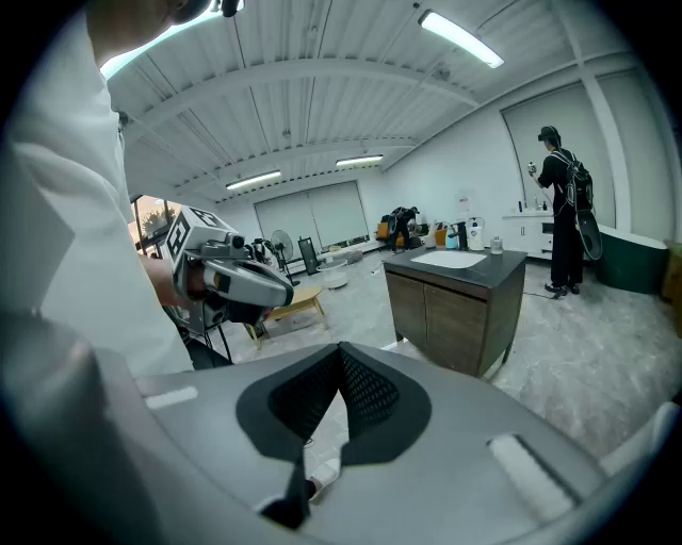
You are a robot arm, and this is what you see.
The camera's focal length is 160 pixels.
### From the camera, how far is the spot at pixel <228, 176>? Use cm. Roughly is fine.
263

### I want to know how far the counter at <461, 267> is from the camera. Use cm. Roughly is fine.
69

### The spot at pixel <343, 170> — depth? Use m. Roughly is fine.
4.94

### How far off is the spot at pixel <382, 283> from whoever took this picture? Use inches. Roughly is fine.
107

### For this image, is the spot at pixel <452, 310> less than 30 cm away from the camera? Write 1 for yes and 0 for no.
0

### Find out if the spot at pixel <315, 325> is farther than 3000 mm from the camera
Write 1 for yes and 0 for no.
0

